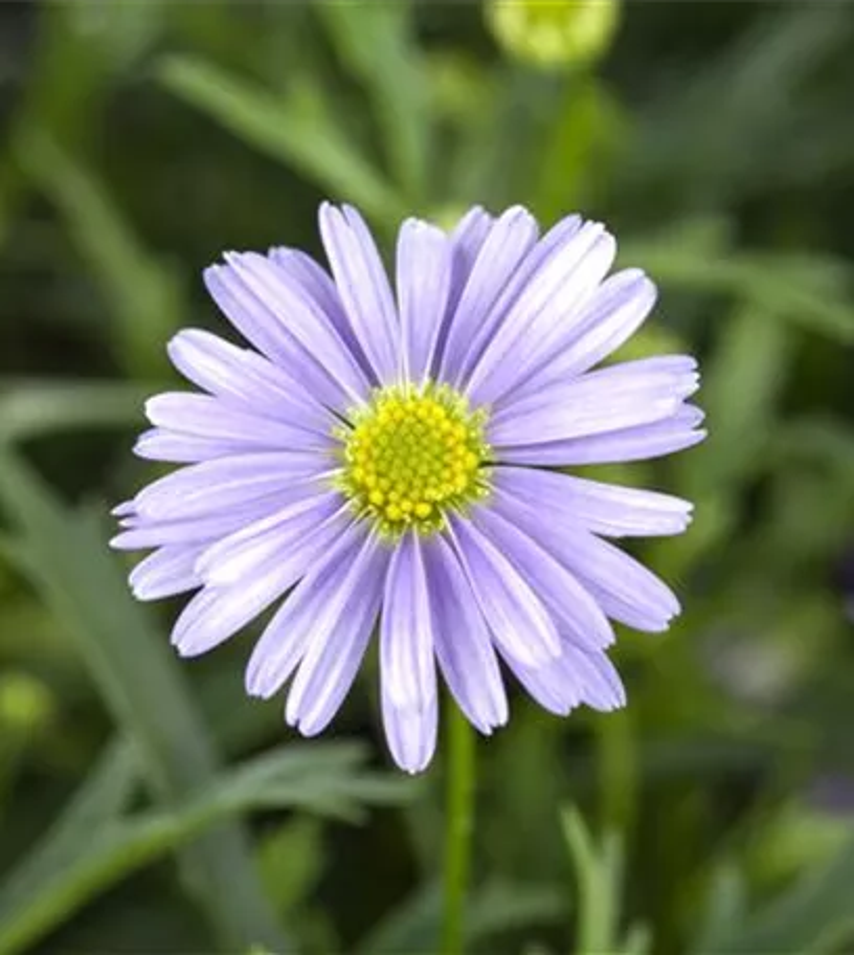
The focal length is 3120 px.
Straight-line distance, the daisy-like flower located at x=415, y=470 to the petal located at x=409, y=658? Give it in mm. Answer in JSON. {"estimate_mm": 13}
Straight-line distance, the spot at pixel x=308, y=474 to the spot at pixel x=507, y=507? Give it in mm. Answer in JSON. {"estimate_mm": 11}
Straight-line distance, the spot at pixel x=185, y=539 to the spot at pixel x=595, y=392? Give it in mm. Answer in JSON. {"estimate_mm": 22}
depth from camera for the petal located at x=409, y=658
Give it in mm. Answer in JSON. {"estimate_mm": 154}
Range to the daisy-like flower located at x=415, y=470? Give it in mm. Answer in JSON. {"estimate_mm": 163}
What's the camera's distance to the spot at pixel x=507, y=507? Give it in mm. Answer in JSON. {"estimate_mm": 159}
